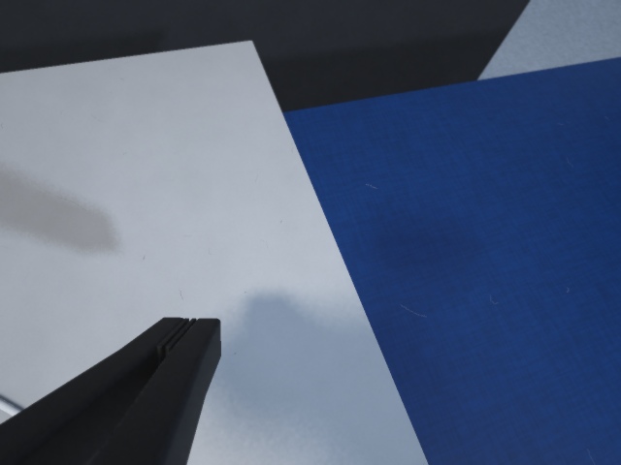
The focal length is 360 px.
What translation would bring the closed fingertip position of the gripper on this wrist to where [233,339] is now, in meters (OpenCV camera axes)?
(0.002, 0.018, 0.061)

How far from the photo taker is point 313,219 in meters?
0.22

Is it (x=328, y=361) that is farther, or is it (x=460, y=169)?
(x=460, y=169)

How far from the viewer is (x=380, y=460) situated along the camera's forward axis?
0.17 metres

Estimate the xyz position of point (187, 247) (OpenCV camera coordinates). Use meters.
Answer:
(-0.069, 0.008, 0.204)

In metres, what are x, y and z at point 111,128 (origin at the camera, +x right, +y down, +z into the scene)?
(-0.128, -0.067, 0.231)

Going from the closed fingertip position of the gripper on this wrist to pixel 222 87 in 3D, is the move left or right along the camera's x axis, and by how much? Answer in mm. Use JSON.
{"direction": "left", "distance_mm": 21}

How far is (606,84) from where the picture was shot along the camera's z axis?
0.31m

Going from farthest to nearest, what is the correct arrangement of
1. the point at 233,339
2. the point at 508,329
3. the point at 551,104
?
1. the point at 551,104
2. the point at 508,329
3. the point at 233,339

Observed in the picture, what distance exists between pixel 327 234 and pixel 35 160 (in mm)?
180

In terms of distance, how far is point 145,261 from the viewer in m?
0.20

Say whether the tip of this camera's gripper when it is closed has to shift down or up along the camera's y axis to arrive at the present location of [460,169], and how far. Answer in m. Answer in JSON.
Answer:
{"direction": "up", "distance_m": 0.081}

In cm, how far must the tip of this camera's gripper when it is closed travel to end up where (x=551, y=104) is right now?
32.3

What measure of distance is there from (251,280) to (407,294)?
0.09 meters

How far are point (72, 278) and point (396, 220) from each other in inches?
7.33

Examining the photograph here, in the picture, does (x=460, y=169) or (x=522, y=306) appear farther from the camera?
(x=460, y=169)

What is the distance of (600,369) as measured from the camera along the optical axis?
0.667 feet

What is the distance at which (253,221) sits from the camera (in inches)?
8.49

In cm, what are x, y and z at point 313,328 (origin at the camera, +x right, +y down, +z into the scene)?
(0.2, 5.2, 19.3)

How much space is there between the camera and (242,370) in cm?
18.0

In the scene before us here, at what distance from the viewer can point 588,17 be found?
206.3 centimetres

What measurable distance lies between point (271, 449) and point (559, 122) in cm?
30.9

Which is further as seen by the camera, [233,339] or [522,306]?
[522,306]

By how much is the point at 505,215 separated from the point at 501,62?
6.392 feet

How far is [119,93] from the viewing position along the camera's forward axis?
244 millimetres

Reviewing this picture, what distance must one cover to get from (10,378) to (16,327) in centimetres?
2.3

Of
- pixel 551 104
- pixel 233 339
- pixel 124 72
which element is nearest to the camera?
pixel 233 339
